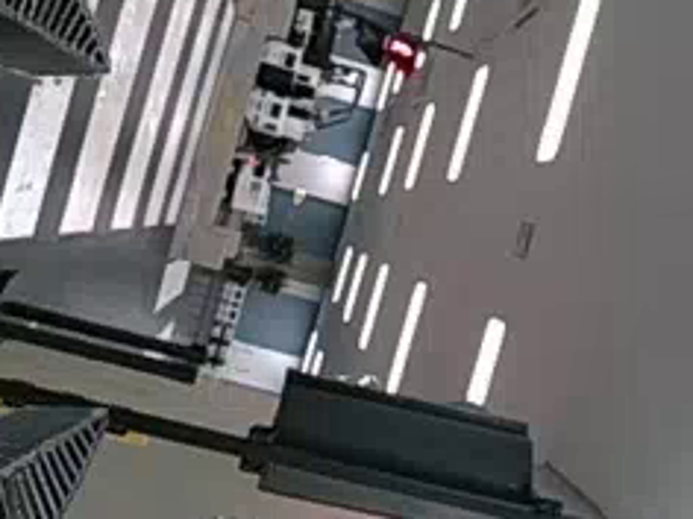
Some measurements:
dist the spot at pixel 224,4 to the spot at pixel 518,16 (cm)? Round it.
Looks like 246 cm.
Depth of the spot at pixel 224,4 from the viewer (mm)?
I'd estimate 4650 mm.
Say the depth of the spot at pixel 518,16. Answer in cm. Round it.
The depth is 534 cm.
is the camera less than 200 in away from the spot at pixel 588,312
yes
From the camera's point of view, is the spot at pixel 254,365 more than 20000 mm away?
no
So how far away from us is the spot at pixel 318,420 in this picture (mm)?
1598 mm, roughly.
